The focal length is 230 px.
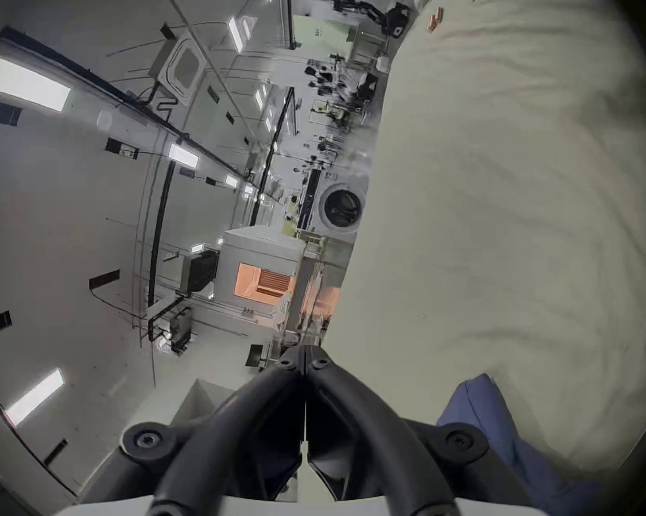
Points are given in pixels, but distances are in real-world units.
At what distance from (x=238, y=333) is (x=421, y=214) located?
702.9cm

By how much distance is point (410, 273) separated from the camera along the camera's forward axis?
1.550ft

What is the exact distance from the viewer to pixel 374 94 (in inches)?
152.89

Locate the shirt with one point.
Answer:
(499, 426)

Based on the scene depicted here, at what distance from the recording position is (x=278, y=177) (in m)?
8.475

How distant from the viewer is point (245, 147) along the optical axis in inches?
334.41

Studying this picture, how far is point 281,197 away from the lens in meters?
8.652

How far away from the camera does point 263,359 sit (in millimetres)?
5638

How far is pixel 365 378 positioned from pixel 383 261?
0.326m

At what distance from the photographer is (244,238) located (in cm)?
679.4

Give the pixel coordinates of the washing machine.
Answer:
[339, 208]

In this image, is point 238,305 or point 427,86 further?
point 238,305

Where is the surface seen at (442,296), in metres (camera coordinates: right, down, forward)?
(0.204, 0.067, 0.347)

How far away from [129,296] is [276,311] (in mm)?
5934

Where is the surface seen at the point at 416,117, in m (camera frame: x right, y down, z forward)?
(0.291, -0.417, 0.560)

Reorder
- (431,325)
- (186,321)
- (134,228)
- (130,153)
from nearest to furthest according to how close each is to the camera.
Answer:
1. (431,325)
2. (130,153)
3. (134,228)
4. (186,321)

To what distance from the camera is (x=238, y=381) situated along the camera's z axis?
4.907 meters

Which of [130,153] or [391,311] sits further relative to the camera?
[130,153]

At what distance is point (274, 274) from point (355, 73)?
6.653 meters
